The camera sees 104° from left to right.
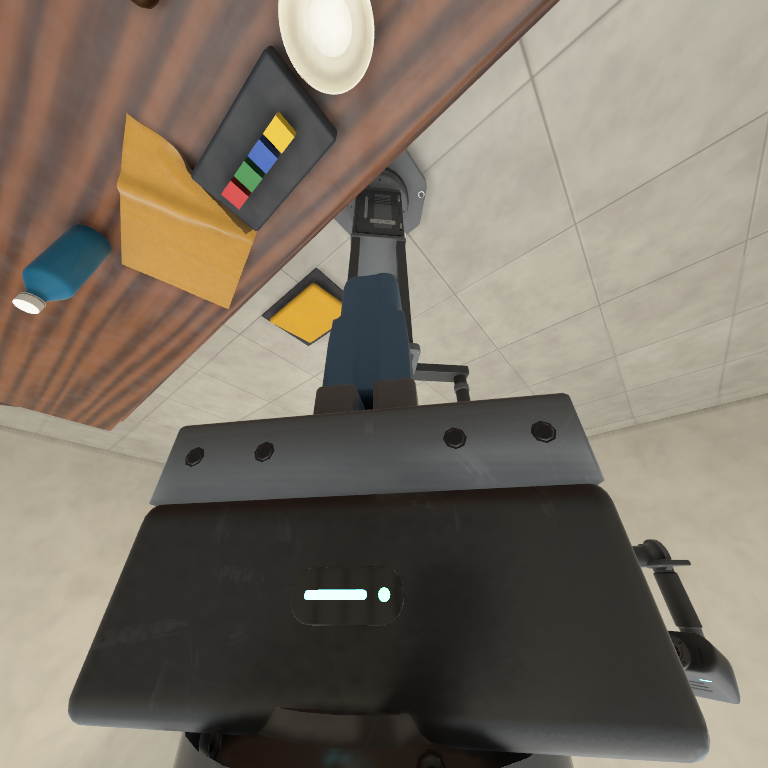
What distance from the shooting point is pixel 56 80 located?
41.4 centimetres

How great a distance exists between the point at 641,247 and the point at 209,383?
283.6cm

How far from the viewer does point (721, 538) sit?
2323mm

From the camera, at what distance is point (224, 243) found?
60.9cm

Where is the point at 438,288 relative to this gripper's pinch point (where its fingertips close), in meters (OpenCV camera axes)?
(0.297, -0.485, 1.482)

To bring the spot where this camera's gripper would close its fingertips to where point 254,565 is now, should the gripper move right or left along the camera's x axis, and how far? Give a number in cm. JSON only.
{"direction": "left", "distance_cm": 2.1}

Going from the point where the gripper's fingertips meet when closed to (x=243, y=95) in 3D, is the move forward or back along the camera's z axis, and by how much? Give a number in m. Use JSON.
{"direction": "forward", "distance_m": 0.272}

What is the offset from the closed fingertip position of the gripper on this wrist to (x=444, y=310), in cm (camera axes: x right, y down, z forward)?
(35.5, -39.8, 161.0)

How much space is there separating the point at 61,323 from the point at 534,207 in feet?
5.508

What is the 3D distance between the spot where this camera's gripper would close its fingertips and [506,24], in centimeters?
51.2

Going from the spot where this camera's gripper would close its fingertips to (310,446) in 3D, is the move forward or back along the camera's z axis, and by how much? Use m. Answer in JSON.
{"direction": "back", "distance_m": 0.060}

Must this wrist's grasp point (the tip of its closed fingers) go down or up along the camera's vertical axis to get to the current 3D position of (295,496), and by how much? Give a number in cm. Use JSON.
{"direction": "down", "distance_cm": 5.4}

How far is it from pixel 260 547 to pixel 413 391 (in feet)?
0.157

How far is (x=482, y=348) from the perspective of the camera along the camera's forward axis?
201.6 centimetres

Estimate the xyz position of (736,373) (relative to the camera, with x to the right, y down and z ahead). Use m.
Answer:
(2.680, -0.080, 2.265)

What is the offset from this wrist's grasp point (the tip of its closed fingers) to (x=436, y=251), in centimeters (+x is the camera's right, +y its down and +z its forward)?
(25.5, -60.6, 130.5)

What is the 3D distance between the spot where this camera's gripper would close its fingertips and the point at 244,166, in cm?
47.6

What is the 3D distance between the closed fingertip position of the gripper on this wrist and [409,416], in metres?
0.072

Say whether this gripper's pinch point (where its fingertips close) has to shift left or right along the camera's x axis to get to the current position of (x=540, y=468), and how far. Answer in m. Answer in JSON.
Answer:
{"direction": "right", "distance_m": 0.032}

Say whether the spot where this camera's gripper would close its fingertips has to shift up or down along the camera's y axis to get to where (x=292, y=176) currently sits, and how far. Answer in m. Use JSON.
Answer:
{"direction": "up", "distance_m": 0.303}
